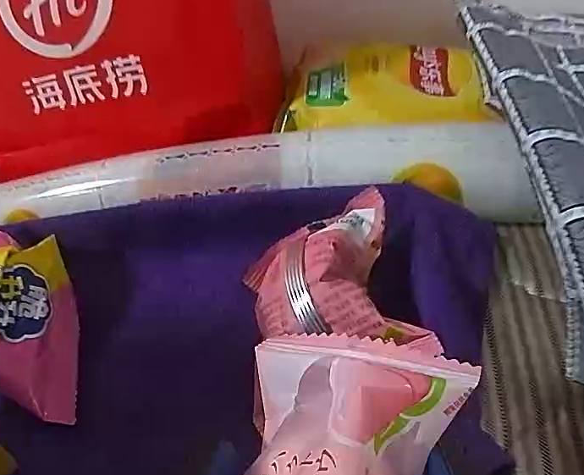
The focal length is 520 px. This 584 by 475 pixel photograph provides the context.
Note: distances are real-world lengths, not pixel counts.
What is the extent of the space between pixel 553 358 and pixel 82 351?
23.6 centimetres

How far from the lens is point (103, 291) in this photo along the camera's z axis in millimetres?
283

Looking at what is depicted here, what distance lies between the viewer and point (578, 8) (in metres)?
0.349

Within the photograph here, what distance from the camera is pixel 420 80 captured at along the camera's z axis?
0.340 m

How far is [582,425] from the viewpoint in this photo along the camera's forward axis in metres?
0.188

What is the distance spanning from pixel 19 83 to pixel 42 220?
10.1 centimetres

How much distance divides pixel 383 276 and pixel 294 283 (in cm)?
5.6

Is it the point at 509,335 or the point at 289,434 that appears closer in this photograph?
the point at 289,434

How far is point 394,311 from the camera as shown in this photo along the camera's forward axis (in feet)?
0.740

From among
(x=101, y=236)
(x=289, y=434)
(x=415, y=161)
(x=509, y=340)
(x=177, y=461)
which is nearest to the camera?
(x=289, y=434)

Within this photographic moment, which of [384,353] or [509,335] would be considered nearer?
[384,353]

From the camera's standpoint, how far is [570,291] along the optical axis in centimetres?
19.7

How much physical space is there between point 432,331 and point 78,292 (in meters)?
0.199

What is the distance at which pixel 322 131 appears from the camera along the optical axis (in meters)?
0.289

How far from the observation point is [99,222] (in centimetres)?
29.2

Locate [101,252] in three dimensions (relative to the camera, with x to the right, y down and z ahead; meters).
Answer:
(-0.113, 0.006, 0.296)

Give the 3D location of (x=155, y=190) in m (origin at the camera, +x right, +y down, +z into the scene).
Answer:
(-0.077, -0.028, 0.288)

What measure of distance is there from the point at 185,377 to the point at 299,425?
13.8cm

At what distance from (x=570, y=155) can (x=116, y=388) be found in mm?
235

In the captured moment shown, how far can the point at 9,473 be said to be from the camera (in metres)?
0.204

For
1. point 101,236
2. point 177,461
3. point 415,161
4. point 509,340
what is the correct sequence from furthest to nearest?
point 101,236
point 415,161
point 509,340
point 177,461

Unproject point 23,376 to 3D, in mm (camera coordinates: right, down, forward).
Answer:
(-128, 61, 217)

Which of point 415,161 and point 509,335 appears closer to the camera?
point 509,335
